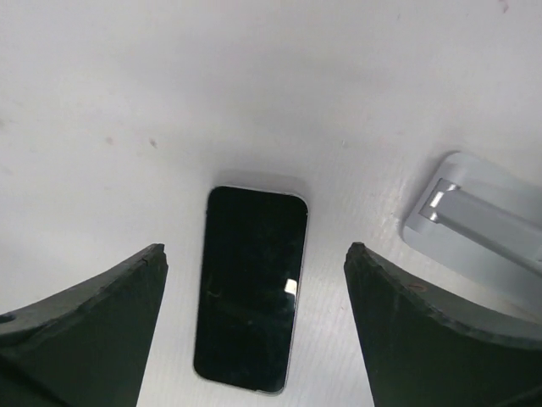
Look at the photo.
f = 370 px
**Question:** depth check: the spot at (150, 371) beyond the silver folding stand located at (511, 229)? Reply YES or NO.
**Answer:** YES

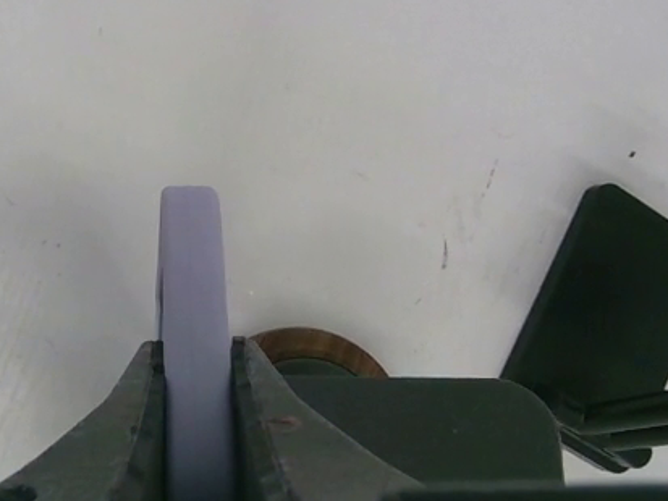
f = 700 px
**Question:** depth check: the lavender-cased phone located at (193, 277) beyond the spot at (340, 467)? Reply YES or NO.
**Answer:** YES

